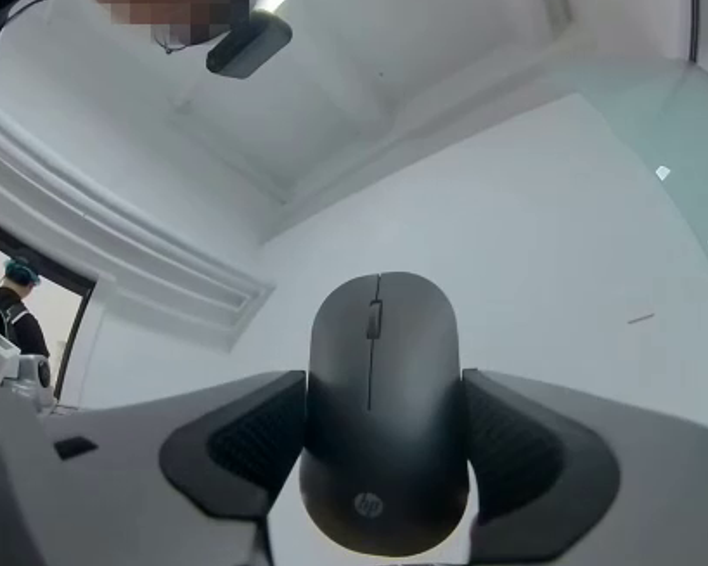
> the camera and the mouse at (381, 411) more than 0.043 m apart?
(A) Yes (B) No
A
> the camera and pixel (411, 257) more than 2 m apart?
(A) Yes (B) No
B
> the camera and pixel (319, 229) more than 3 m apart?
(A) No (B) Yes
A
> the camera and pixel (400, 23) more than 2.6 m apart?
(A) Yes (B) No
B
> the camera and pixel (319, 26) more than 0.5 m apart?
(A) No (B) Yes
B
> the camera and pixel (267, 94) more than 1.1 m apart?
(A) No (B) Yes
B
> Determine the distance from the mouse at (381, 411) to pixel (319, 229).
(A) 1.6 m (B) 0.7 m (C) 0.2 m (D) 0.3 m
A
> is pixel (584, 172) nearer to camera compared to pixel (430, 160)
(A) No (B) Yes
B
